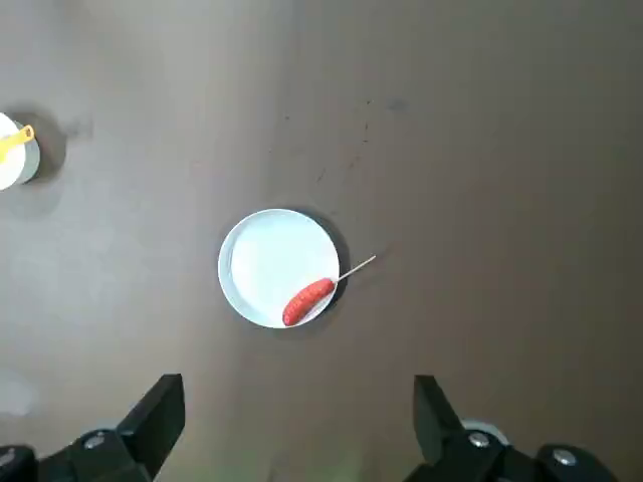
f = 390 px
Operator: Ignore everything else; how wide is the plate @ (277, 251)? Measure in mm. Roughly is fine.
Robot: roughly 180 millimetres
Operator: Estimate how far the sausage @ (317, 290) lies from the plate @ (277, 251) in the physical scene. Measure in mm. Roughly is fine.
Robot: roughly 86 millimetres
